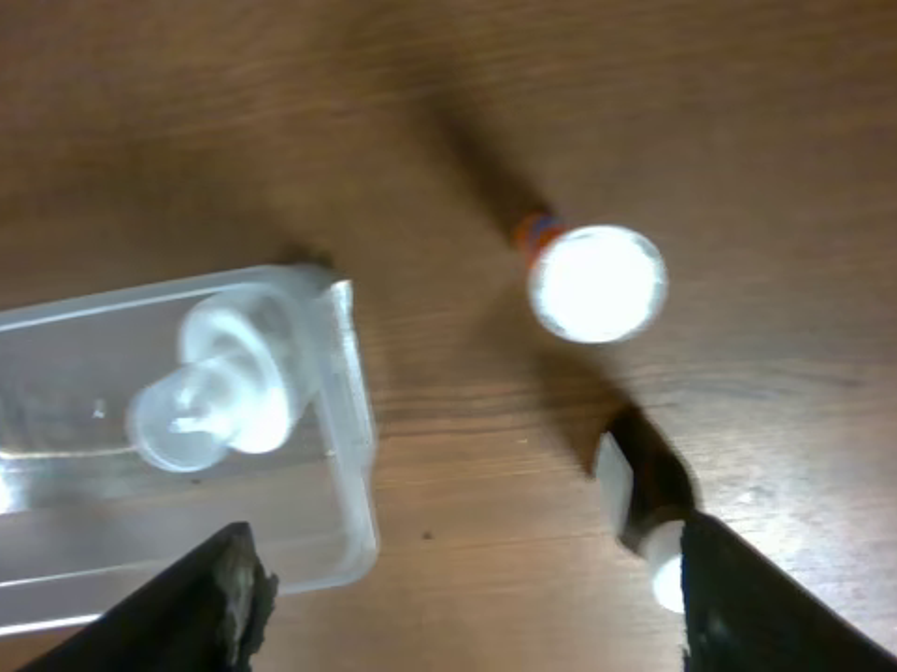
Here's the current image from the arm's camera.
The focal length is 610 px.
How far should the end effector advance along its axis to be level with the container located at (21,521)? 204 mm.
Work out how much the end effector should move sideways and vertically to point at the white cap located at (597,277). 43 mm right, then 14 mm up.
how far sideways is the container located at (21,521) from the tool tip 253 mm left.
how far forward along the gripper's pointing direction is the white cap located at (597,277) relative to the finger tips 93 mm.
